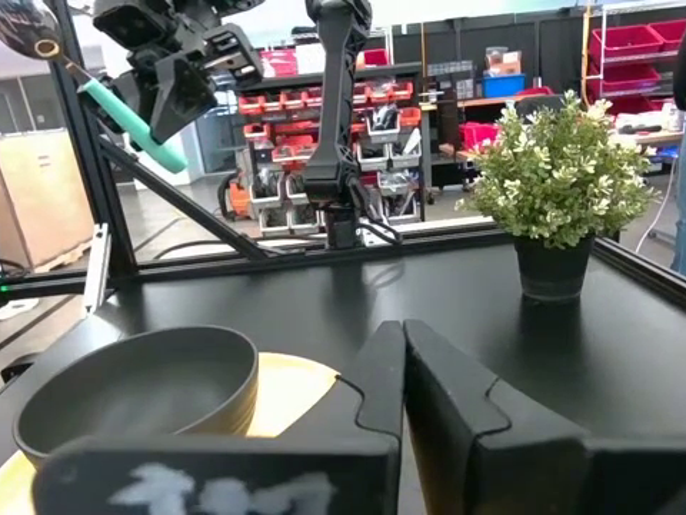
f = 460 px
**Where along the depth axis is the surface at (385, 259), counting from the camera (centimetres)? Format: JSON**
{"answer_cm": 70.2}

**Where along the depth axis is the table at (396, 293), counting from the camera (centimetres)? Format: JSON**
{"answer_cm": 58.2}

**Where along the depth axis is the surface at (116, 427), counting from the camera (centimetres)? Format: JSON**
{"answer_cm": 33.4}

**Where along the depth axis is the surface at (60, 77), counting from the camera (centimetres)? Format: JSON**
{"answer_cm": 64.4}

